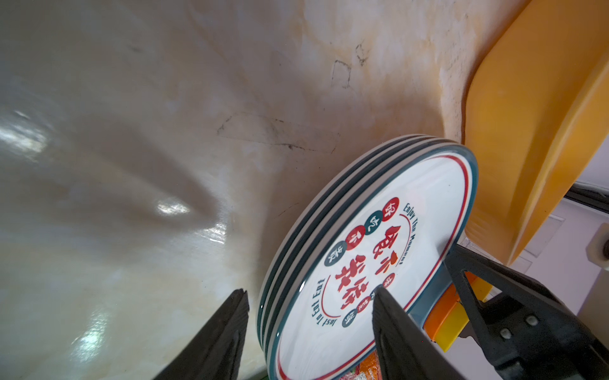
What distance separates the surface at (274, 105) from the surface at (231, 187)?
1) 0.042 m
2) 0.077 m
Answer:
1) 0.042 m
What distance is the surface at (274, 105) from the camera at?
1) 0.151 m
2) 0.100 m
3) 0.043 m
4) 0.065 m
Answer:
2) 0.100 m
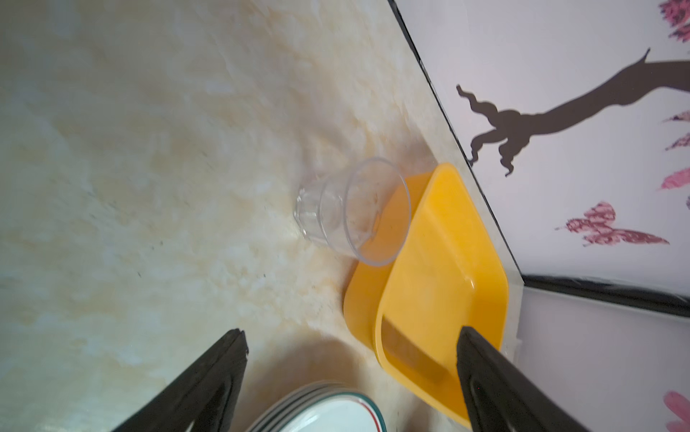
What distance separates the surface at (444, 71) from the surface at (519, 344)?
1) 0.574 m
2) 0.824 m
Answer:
2) 0.824 m
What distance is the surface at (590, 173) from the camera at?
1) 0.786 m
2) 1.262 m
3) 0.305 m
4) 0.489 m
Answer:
4) 0.489 m
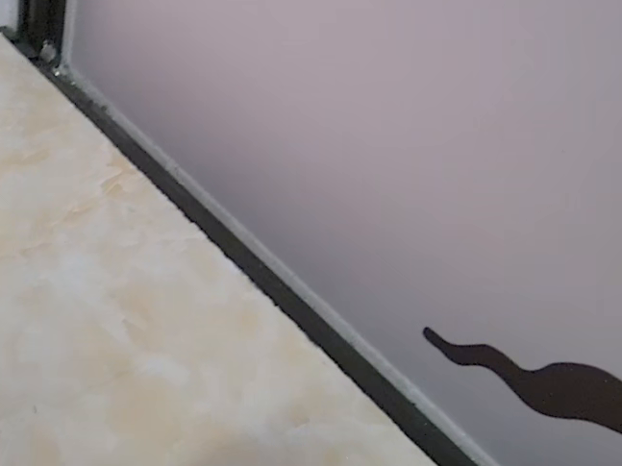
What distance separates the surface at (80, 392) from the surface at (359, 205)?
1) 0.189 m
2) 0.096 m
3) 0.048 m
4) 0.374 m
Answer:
1) 0.189 m
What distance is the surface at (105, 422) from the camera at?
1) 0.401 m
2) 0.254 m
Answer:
2) 0.254 m
